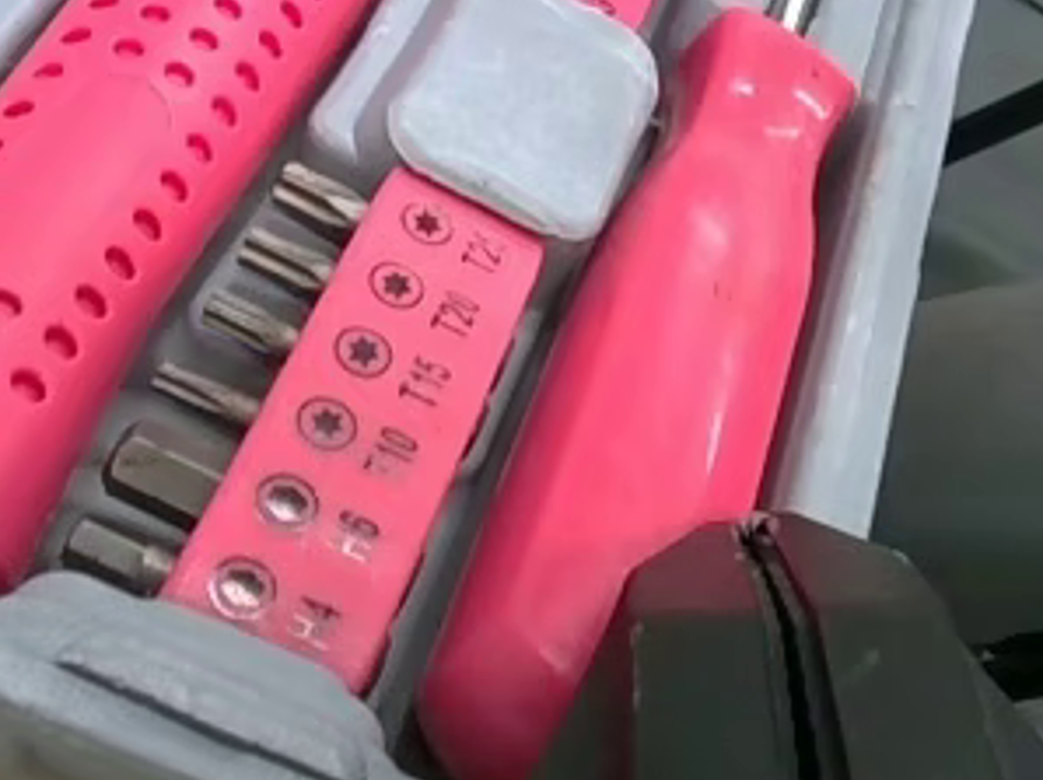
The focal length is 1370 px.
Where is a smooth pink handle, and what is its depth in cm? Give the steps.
Location: (645, 438)
Endpoints: (542, 376), (763, 465)
Span in pixels = sqrt((763 - 542)^2 + (465 - 376)^2) = 238 px
Actual span ≈ 2.1 cm
Depth = focal length * actual span / span in pixels = 1370 * 2.1 / 238 = 12.1 cm
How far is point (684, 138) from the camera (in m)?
0.14
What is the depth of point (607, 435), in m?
0.12
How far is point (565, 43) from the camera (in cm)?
13.4
